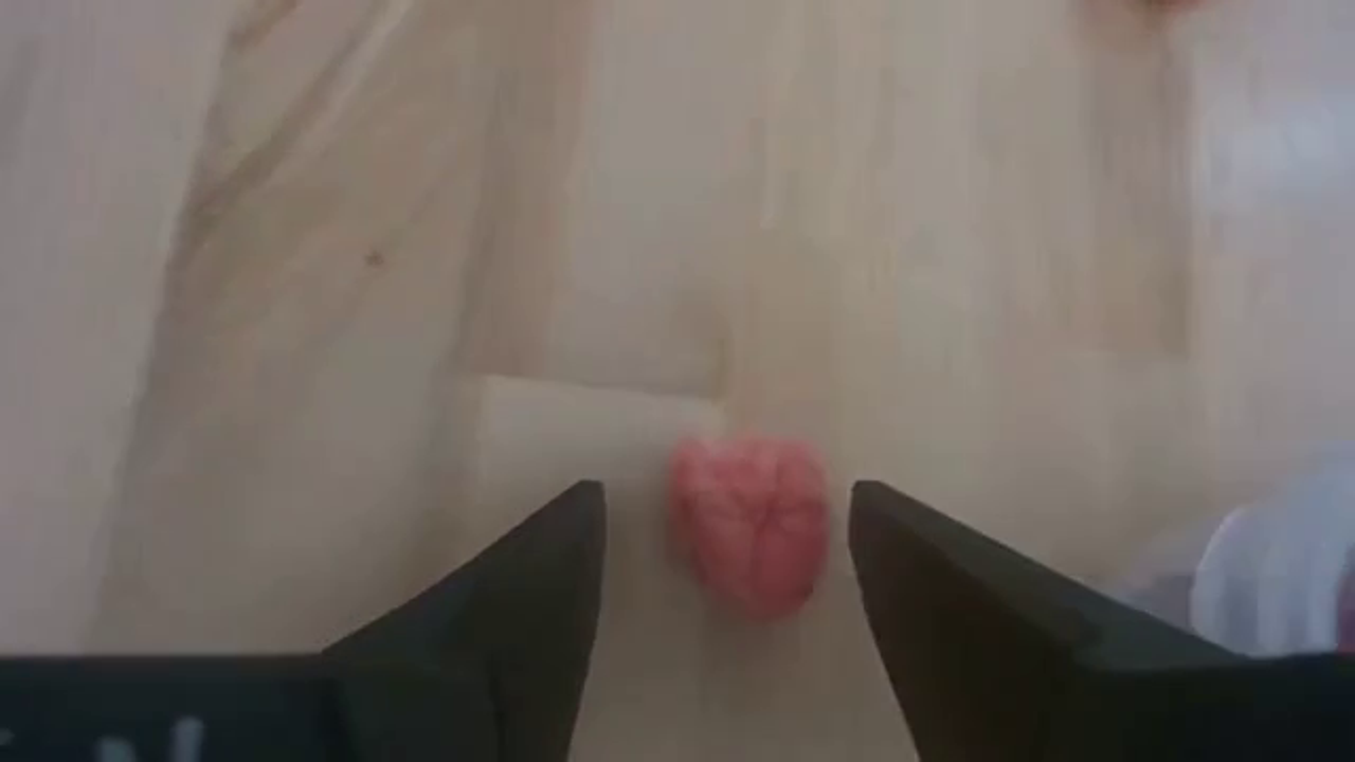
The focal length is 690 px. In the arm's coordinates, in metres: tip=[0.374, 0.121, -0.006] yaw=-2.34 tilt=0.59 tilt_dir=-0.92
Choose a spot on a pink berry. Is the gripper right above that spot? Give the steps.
Pink berry: pixel (750, 521)
Spot straight below the gripper: (738, 502)
Offset right in the image: about 0.001 m
Offset up in the image: about -0.003 m
Image right, in the arm's axes = (cos(yaw), sin(yaw)) = (cos(-2.34), sin(-2.34)) = (-0.696, -0.718)
Image up, in the arm's axes = (-sin(yaw), cos(yaw)) = (0.718, -0.696)
Move = offset right * image right + offset up * image up = 0.001 * (-0.696, -0.718) + (-0.003) * (0.718, -0.696) = (-0.003, 0.001) m
New position = tip + move = (0.374, 0.121) + (-0.003, 0.001) = (0.371, 0.122) m
Length of the move = sqrt((-0.003)^2 + 0.001^2) = 0.003 m
Lined up (within 0.02 m)? 0.003 < 0.02, so yes
